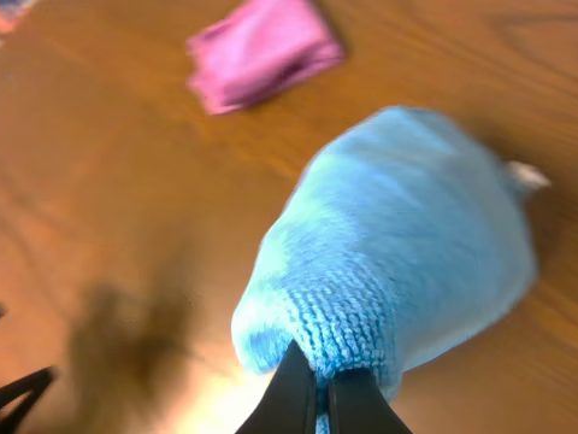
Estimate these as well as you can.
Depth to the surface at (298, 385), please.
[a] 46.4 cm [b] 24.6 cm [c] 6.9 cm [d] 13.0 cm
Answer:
[c] 6.9 cm
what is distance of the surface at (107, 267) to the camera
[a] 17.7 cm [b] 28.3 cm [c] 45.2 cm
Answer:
[c] 45.2 cm
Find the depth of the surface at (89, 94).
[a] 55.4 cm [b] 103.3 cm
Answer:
[a] 55.4 cm
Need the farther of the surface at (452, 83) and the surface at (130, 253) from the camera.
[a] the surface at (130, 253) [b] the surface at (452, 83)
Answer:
[a] the surface at (130, 253)
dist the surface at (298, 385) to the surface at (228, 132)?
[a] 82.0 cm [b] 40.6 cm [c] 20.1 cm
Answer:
[b] 40.6 cm
